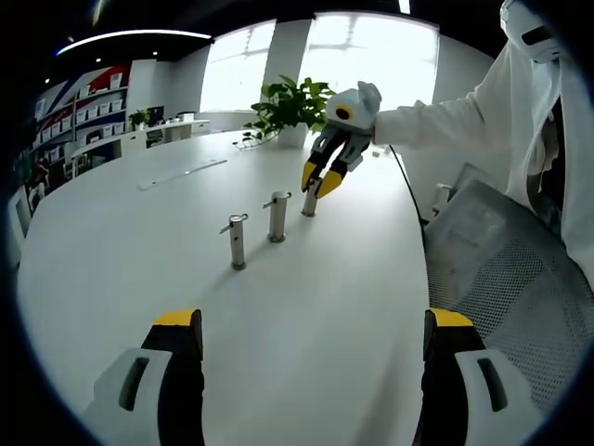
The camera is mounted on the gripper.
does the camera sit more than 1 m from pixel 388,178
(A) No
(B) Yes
(A) No
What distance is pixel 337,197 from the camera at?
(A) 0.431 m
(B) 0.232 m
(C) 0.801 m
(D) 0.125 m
(A) 0.431 m
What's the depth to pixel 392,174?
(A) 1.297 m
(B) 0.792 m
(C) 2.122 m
(B) 0.792 m
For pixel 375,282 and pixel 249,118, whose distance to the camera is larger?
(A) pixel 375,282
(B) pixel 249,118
(B) pixel 249,118
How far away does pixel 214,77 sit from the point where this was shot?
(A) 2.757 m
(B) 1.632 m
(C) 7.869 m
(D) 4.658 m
(A) 2.757 m
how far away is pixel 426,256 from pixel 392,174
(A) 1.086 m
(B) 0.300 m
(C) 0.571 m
(C) 0.571 m
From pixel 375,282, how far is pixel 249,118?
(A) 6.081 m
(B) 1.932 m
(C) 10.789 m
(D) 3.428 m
(D) 3.428 m
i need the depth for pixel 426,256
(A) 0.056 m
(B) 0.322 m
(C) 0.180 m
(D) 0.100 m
(B) 0.322 m
